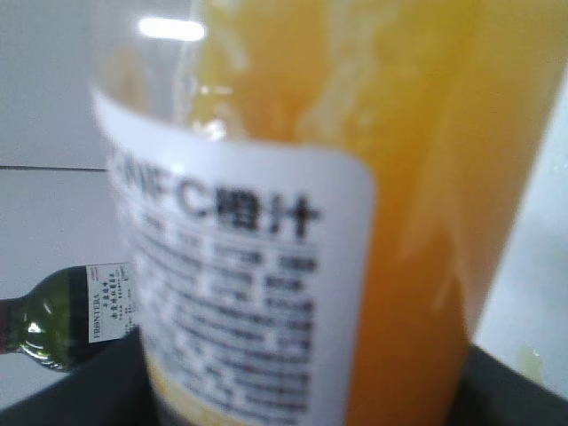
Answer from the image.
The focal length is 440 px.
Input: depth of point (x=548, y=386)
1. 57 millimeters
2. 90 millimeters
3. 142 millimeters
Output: 3
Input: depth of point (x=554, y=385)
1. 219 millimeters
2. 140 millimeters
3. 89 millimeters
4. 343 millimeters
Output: 2
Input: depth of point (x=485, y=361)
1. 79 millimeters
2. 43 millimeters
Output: 1
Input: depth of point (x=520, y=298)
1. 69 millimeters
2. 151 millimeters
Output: 2
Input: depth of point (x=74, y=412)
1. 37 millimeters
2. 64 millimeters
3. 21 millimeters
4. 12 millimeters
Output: 2
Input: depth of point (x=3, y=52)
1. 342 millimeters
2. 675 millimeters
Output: 1
